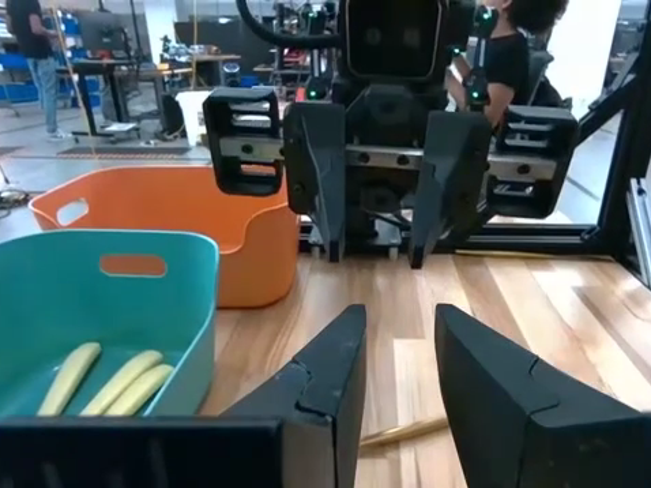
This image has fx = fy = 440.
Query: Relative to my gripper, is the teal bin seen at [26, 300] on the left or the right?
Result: Looks like left.
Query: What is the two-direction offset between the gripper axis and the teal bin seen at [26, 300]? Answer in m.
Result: Go 0.297 m to the left and 0.112 m down.
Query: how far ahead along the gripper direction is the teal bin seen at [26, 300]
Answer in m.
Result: The teal bin seen at [26, 300]: 0.235 m.
